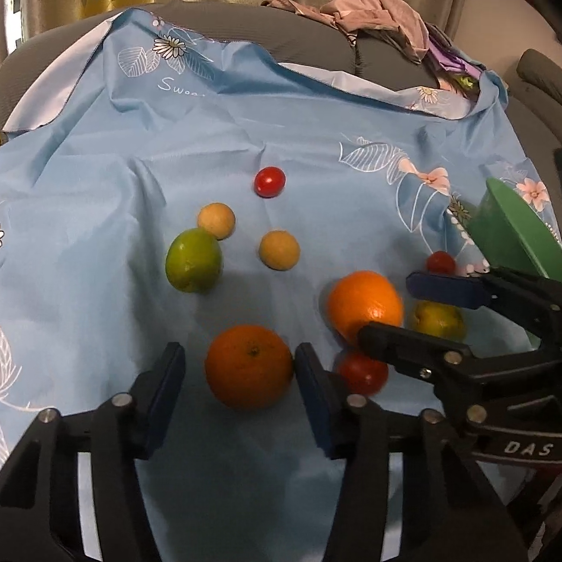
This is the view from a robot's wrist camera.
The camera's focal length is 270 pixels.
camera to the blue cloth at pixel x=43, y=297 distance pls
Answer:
0.140 meters
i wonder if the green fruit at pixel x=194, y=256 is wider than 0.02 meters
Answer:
yes
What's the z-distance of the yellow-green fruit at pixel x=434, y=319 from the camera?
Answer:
0.136 meters
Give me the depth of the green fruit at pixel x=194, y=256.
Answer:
0.141 meters
